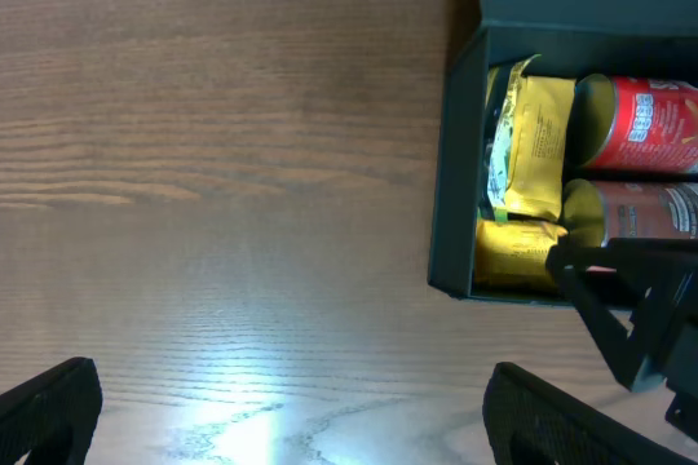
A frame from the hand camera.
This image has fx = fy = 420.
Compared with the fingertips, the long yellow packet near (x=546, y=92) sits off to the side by 20 centimetres to the right.
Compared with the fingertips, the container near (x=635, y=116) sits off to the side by 23 centimetres to the right.
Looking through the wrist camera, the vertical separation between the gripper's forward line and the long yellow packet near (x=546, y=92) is 3 centimetres up.
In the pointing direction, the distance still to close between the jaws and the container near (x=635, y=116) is 21 centimetres.
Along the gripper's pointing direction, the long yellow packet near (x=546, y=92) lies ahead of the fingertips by 26 centimetres.
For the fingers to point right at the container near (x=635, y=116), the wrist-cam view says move up.
